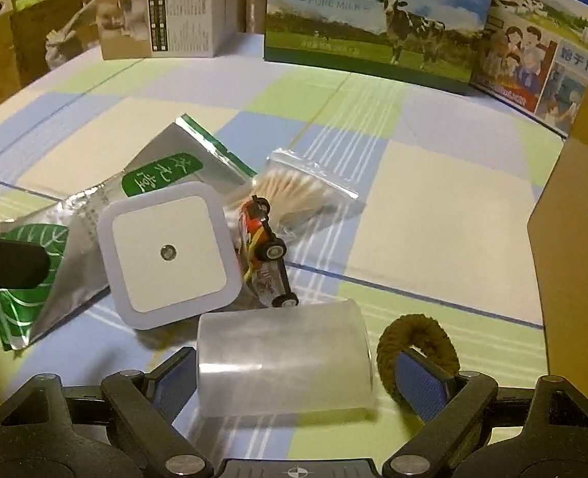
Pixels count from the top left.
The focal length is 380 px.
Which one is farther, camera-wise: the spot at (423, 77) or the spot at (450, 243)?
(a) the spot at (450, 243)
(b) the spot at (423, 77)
b
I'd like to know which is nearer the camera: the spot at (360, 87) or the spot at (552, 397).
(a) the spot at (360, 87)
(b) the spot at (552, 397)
b
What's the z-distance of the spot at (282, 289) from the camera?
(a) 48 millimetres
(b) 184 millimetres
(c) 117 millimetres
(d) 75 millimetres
b
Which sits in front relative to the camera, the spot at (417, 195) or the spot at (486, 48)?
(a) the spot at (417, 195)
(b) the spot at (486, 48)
a
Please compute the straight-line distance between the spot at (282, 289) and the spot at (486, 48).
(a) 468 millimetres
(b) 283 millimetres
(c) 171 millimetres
a
